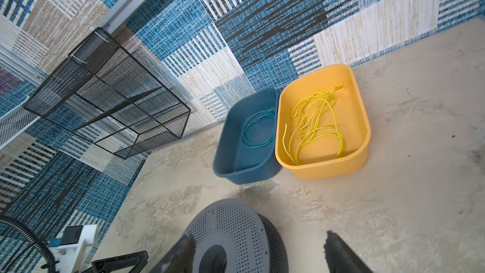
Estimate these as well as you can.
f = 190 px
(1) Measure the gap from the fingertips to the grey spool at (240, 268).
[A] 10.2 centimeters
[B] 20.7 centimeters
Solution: B
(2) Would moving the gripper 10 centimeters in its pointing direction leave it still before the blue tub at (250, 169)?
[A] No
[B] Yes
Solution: B
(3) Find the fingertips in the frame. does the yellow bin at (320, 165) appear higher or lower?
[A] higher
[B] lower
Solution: A
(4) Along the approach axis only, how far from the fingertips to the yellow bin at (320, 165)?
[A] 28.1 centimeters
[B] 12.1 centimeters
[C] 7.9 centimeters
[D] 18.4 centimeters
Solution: D
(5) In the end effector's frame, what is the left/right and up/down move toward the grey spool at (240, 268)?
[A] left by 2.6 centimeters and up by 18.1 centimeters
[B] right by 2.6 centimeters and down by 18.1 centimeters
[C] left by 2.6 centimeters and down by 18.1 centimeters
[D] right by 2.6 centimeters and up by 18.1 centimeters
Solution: C
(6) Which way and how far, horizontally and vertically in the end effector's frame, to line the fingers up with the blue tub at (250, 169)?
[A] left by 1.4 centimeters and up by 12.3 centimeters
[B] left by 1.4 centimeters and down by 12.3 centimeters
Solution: B
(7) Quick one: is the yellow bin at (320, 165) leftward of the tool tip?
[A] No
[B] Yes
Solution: A
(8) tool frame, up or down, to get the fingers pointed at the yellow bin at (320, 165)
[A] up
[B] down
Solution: B
